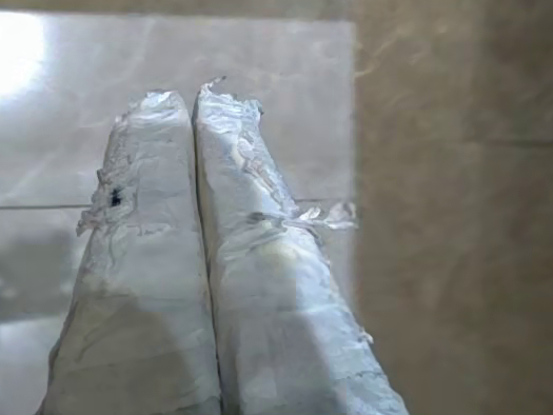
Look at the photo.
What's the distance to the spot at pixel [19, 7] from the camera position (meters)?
About 0.674 m
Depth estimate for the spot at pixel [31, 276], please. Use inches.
About 27.9 in
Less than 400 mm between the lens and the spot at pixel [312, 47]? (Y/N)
N
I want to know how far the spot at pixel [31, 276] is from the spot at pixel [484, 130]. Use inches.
About 18.3 in
